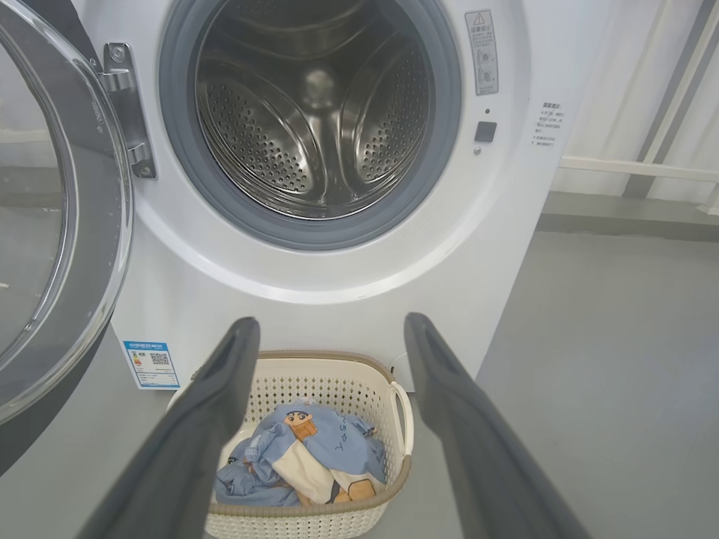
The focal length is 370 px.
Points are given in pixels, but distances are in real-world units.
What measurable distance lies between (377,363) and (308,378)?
109 millimetres

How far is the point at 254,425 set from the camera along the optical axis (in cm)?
56.7

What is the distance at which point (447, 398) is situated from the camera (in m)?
0.081

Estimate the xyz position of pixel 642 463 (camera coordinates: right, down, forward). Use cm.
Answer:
(44.5, 30.5, 59.2)

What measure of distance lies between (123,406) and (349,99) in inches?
22.96

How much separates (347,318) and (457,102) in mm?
310

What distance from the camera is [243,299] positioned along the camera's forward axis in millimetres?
496

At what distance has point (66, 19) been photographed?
27.4cm

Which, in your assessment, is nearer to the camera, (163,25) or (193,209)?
(163,25)

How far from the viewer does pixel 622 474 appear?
57.2cm

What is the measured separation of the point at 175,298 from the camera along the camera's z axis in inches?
19.19

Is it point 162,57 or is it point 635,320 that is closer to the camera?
point 162,57

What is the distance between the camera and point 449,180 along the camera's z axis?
450 millimetres

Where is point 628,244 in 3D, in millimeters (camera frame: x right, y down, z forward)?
(927, -86, 1301)

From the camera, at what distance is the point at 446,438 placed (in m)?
0.079

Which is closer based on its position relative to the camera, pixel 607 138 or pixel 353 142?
pixel 353 142

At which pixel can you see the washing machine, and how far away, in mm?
(326,314), 524 mm

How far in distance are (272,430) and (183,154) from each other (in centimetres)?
35.5
